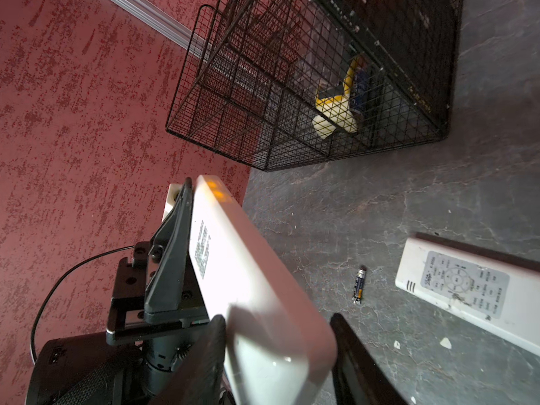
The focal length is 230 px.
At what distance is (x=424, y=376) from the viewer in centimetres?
22.5

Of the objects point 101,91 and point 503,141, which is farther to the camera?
point 101,91

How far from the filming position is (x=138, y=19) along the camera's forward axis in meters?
0.568

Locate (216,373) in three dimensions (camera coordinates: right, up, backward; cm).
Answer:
(-1.9, -5.8, -8.5)

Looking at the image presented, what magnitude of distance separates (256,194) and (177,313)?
45.9 centimetres

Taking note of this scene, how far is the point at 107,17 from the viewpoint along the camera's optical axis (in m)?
0.536

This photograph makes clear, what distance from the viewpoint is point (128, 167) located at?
1.843 ft

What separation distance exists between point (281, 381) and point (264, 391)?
0.012 m

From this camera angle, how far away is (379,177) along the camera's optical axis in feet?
1.045

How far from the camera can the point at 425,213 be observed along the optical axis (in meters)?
0.259

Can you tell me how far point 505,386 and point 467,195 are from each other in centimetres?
15.4

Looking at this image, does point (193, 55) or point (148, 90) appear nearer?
point (148, 90)

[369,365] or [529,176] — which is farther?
[529,176]

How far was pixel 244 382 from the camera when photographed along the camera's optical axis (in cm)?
8.8

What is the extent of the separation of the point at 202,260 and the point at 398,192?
26.4 cm

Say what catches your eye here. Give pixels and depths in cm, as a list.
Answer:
- batteries [359,284]: 29.5 cm

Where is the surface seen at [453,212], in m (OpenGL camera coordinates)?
(0.195, -0.010, -0.237)

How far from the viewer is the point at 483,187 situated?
0.222 m
